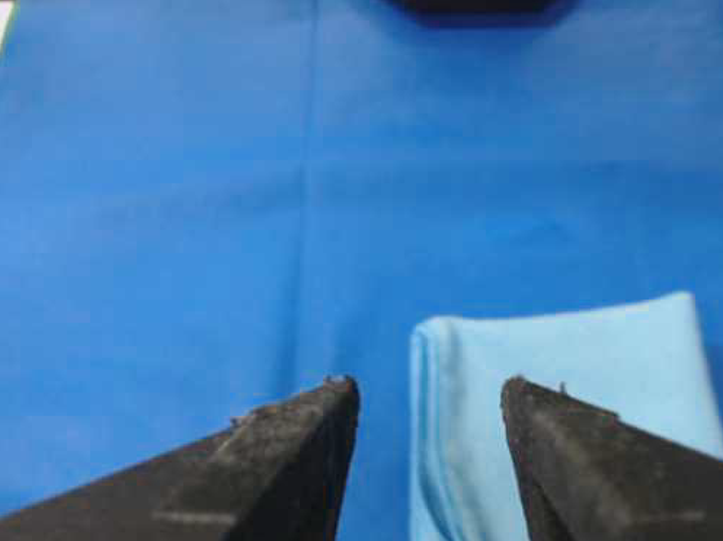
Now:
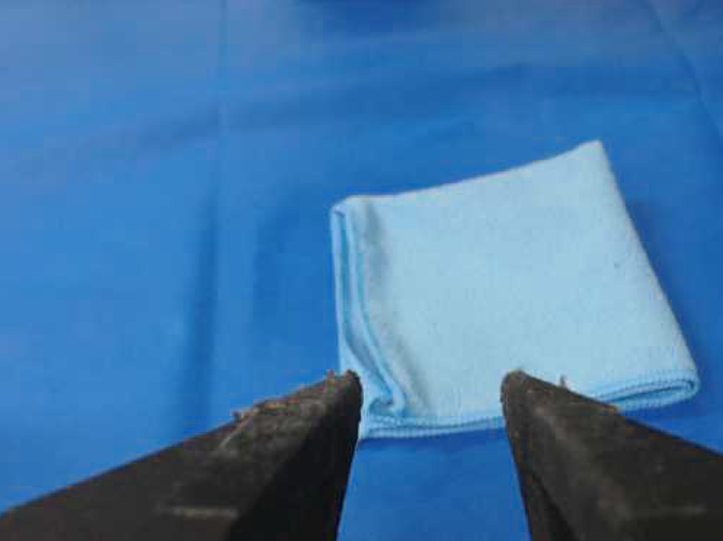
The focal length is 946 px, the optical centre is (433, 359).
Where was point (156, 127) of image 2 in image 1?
[243, 191]
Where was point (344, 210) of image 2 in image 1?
[427, 333]
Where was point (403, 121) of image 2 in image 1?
[491, 218]
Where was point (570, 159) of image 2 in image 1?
[658, 308]
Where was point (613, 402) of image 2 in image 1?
out of view
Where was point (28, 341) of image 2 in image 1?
[110, 435]
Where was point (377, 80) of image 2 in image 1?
[468, 163]
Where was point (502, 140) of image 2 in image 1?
[589, 255]
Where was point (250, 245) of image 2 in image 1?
[331, 350]
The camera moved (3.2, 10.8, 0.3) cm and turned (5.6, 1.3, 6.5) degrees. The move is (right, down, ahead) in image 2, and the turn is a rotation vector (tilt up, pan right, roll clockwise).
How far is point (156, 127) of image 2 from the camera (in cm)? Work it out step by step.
Match in image 1: (243, 191)
Lens distortion: small
Corrected for the turn = (243, 191) rotated by (-5.6, -1.3, -6.5) degrees = (210, 308)
Disparity in y = 308 - 127 = 181 px
Pixels from centre = 308 - 359 = -51 px
Depth = (focal length × move down - pixels from centre × move ahead) / disparity = (946 × 10.8 - (-51) × 0.3) / 181 = (10216.8 - (-15.3)) / 181 = 10232.1 / 181 = 56.5 cm
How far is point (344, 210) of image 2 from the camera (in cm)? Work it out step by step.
Match in image 1: (427, 333)
Lens distortion: small
Corrected for the turn = (427, 333) rotated by (-5.6, -1.3, -6.5) degrees = (408, 427)
Disparity in y = 427 - 210 = 217 px
Pixels from centre = 427 - 359 = 68 px
Depth = (focal length × move down - pixels from centre × move ahead) / disparity = (946 × 10.8 - 68 × 0.3) / 217 = (10216.8 - 20.4) / 217 = 10196.4 / 217 = 47.0 cm
